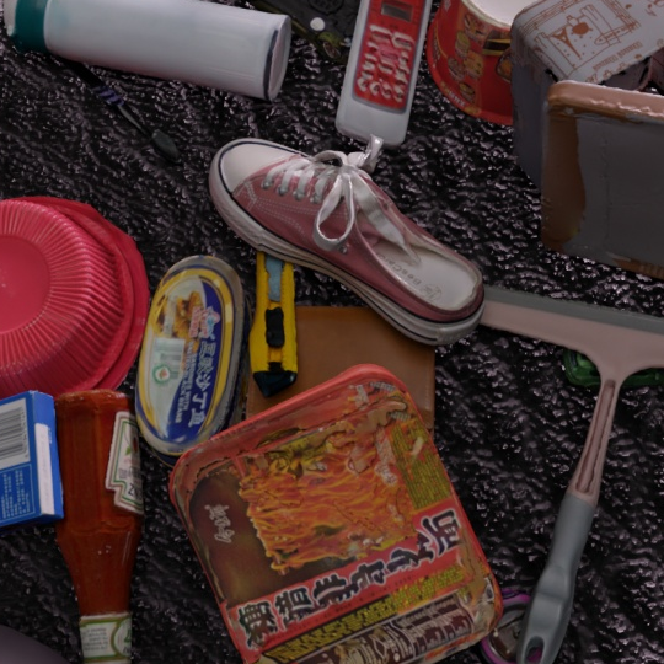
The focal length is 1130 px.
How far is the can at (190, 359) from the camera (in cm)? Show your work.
Endpoints: (199, 255), (172, 464)
Real span: about 14.9 cm
Span in the image = sqrt((199 - 172)^2 + (464 - 255)^2) = 211 px
Distance = focal length * real span / span in the image = 1130 * 14.9 / 211 = 79.8 cm
